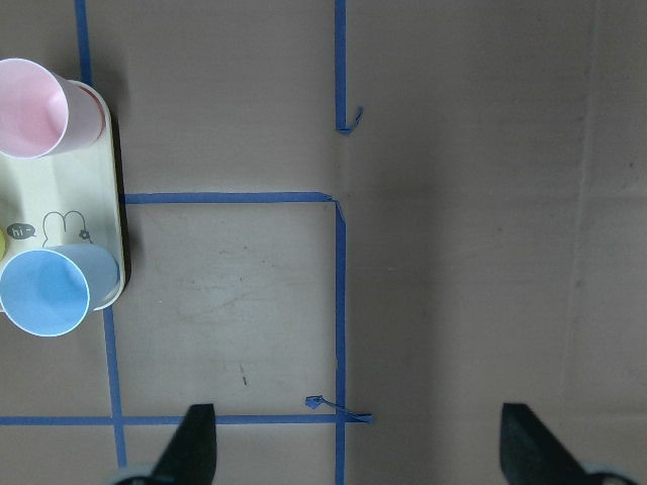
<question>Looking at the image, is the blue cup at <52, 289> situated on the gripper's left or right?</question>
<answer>left</answer>
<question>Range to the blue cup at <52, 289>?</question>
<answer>0.449 metres</answer>
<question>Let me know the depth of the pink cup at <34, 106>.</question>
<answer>0.435 metres</answer>
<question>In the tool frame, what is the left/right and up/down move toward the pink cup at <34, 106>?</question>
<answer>left: 0.286 metres; up: 0.154 metres</answer>
